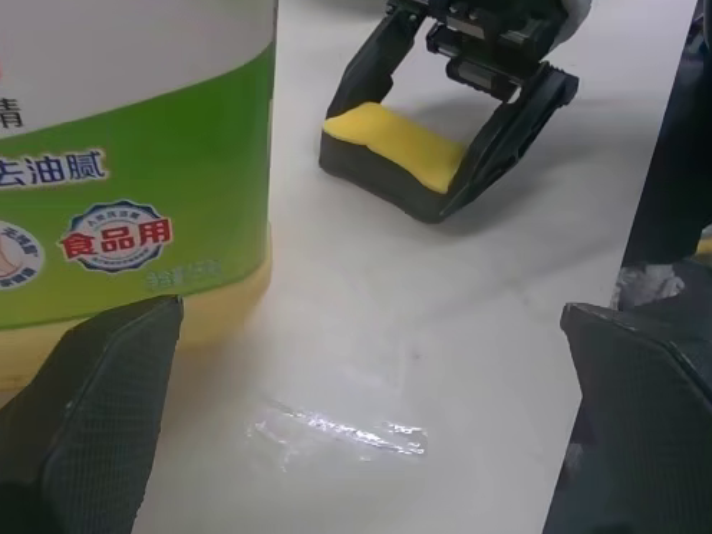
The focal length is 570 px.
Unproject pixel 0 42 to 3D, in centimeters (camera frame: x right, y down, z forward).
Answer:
(-6.2, -4.0, 9.7)

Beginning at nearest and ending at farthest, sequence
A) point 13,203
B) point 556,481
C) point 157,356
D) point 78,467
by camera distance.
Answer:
point 78,467
point 157,356
point 13,203
point 556,481

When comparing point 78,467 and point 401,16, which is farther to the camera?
point 401,16

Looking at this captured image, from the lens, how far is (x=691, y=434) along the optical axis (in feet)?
0.223

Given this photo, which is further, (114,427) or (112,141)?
(112,141)

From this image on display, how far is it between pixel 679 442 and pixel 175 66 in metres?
0.105

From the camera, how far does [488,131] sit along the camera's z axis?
241mm

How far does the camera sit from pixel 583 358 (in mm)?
98

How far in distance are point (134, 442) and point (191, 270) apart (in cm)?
7.7

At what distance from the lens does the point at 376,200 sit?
0.275 meters

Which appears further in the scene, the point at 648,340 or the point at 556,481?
the point at 556,481

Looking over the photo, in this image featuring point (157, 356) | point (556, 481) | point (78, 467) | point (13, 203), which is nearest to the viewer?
point (78, 467)

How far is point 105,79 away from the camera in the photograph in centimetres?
10.7

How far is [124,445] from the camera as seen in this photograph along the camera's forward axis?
72 mm

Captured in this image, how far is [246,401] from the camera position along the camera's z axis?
203 millimetres

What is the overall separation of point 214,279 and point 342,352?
81 mm

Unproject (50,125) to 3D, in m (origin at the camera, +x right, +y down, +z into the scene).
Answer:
(-0.060, -0.028, 0.110)

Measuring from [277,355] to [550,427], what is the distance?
0.106 metres

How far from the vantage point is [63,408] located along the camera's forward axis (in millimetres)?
60

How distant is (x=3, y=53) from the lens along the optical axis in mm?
99

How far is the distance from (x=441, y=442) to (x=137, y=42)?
0.524 feet

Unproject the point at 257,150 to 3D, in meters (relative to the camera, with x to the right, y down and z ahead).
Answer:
(-0.023, -0.028, 0.134)
